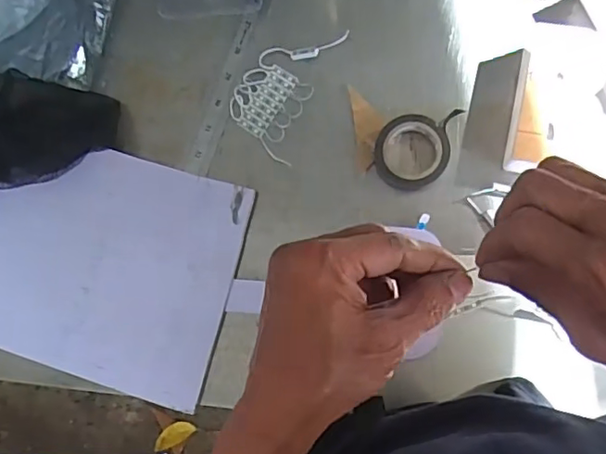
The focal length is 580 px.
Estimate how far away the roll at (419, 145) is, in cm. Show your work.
Endpoints: (379, 177), (465, 110)
True span ≈ 9.1 cm
Apparent span = √((465 - 379)² + (177 - 110)²) = 109 px
Distance from the camera = focal length · true span / apparent span = 580 · 9.1 / 109 = 48.4 cm
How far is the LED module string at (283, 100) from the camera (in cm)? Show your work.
Endpoints: (348, 29), (287, 165)
True span ≈ 13.2 cm
Apparent span = √((348 - 287)² + (165 - 29)²) = 149 px
Distance from the camera = focal length · true span / apparent span = 580 · 13.2 / 149 = 51.4 cm
